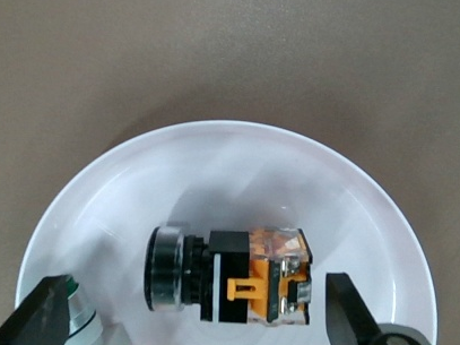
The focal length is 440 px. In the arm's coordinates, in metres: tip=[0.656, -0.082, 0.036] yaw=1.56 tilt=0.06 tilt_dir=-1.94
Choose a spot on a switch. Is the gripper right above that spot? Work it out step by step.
Switch: at (228, 274)
Spot straight below the gripper: (200, 265)
Error right in the picture ≈ 0.012 m
Error up in the picture ≈ -0.002 m
Picture right, in the arm's axes = (cos(yaw), sin(yaw)) = (cos(1.56), sin(1.56)) = (0.011, 1.000)
Picture up, in the arm's axes = (-sin(yaw), cos(yaw)) = (-1.000, 0.011)
Move = error right × picture right + error up × picture up = 0.012 × (0.011, 1.000) + (-0.002) × (-1.000, 0.011) = (0.002, 0.012) m
Target = tip + move = (0.656, -0.082) + (0.002, 0.012) = (0.658, -0.070) m
Distance to move = √(0.002² + 0.012²) = 0.012 m
Lined up (within 0.02 m)? 0.012 < 0.02, so yes
